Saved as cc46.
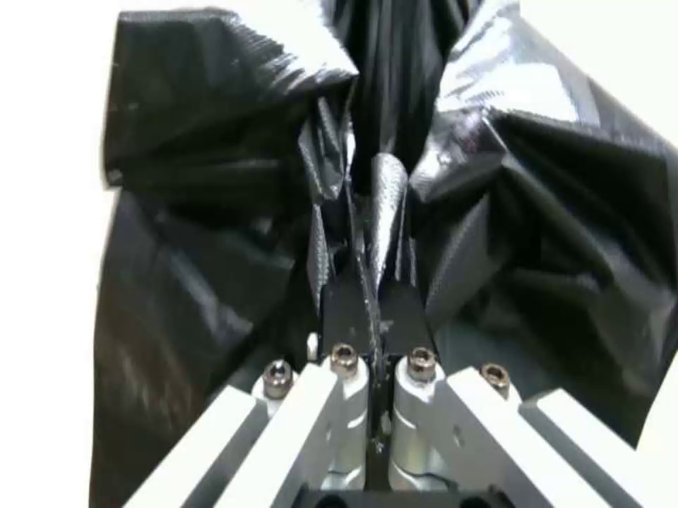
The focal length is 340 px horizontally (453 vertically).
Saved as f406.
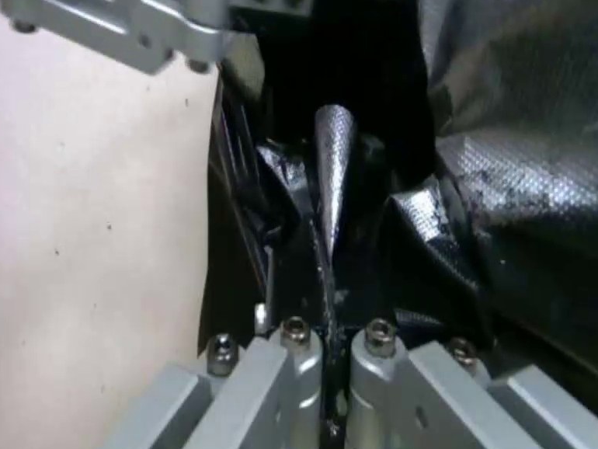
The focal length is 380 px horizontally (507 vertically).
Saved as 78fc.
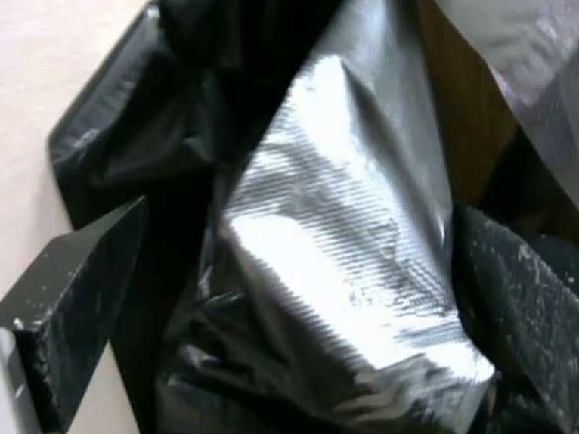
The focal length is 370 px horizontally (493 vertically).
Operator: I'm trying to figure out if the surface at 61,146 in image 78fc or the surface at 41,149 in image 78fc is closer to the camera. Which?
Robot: The surface at 61,146 in image 78fc.
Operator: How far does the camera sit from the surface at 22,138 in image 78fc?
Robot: About 0.188 m.
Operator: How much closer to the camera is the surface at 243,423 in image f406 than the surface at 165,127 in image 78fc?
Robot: 0.116 m.
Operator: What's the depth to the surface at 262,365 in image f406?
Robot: About 0.084 m.
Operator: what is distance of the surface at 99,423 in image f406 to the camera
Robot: About 0.413 m.
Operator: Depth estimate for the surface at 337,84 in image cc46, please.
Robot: About 0.120 m.
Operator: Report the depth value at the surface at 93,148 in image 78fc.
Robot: About 0.168 m.
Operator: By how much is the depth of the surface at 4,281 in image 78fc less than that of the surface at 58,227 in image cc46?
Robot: 0.065 m.
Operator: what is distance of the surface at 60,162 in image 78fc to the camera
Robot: About 0.166 m.
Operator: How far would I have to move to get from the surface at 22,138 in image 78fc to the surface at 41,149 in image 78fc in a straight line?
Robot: About 0.010 m.
